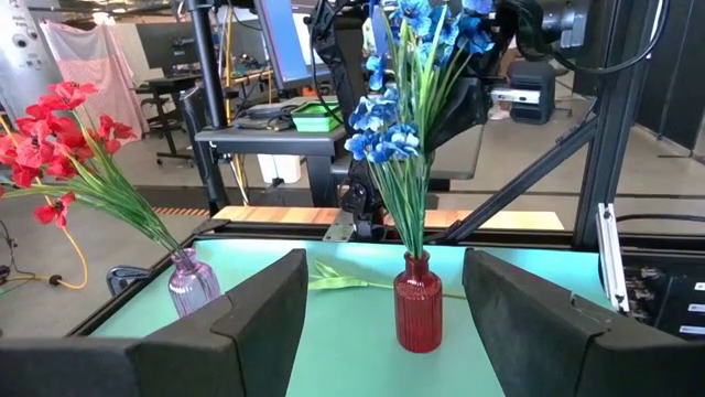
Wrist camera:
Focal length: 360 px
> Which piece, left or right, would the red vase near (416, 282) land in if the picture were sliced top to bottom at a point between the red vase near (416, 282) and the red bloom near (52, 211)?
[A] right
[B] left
[A] right
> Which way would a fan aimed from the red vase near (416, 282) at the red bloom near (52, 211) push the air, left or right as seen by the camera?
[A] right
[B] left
[B] left
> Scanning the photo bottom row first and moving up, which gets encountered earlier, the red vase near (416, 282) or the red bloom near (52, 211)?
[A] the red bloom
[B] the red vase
[B] the red vase
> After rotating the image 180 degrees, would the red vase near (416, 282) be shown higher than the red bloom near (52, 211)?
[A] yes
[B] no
[A] yes
